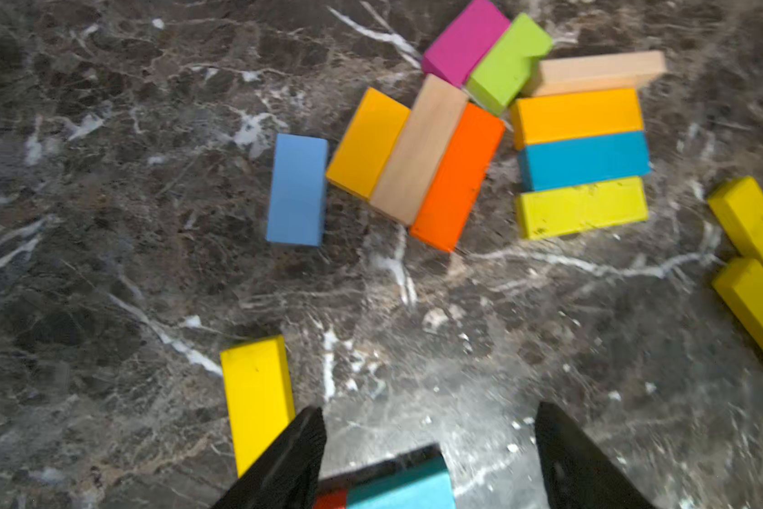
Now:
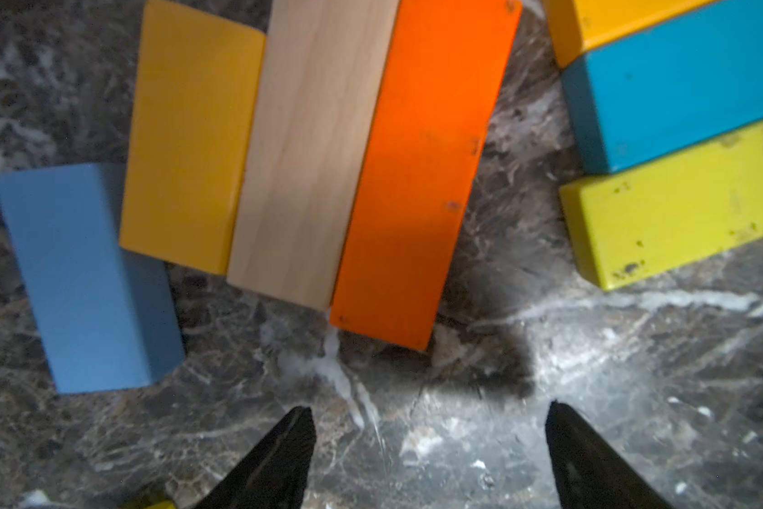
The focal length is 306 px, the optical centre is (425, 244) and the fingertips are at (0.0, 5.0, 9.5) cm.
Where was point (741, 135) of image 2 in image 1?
[581, 187]
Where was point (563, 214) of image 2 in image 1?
[515, 210]
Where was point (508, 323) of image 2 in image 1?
[486, 257]
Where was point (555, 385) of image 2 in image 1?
[506, 295]
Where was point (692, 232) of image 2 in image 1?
[565, 220]
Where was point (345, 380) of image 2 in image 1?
[402, 274]
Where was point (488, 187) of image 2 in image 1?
[484, 192]
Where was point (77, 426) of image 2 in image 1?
[240, 276]
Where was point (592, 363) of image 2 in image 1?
[524, 286]
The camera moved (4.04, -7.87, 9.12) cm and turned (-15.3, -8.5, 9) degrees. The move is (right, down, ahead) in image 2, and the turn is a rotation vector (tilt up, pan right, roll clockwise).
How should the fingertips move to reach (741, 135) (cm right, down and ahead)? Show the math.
Match in image 1: (581, 187)
Lens distortion: small
Without the rotation = (581, 187) rotated by (15.3, 8.5, -9) degrees = (645, 51)
Disparity in x = 645 - 741 = -96 px
Pixels from centre = 645 - 425 = 220 px
Depth = (focal length * move right - pixels from centre * move ahead) / disparity = (306 * 4.04 - 220 * 9.12) / (-96) = (1236.24 - 2006.4) / (-96) = -770.16 / (-96) = 8.0 cm
Right of the camera ≈ 8.3 cm
Down from the camera ≈ -2.7 cm
From the fingertips = (right, down, depth) - fingertips = (8.3, -2.7, 8.0) - (0.0, 5.0, 9.5) = (8.3, -7.7, -1.5) cm
Would the fingertips close on that exact spot? no
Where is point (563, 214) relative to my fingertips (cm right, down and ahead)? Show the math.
Match in image 1: (515, 210)
Lens distortion: small
Without the rotation = (515, 210) rotated by (15.3, 8.5, -9) degrees = (562, 98)
Disparity in y = 98 - 214 = -116 px
Pixels from centre = 98 - 244 = -146 px
Depth = (focal length * move down - pixels from centre * move ahead) / disparity = (306 * (-7.87) - (-146) * 9.12) / (-116) = (-2408.22 - (-1331.52)) / (-116) = -1076.7 / (-116) = 9.3 cm
Right of the camera = (x - centre x) * depth / focal length = (563 - 425) * 9.3 / 306 = 4.2 cm
Down from the camera = (y - centre y) * depth / focal length = (214 - 244) * 9.3 / 306 = -0.9 cm
From the fingertips = (right, down, depth) - fingertips = (4.2, -0.9, 9.3) - (0.0, 5.0, 9.5) = (4.2, -5.9, -0.2) cm
Would the fingertips close on that exact spot? no
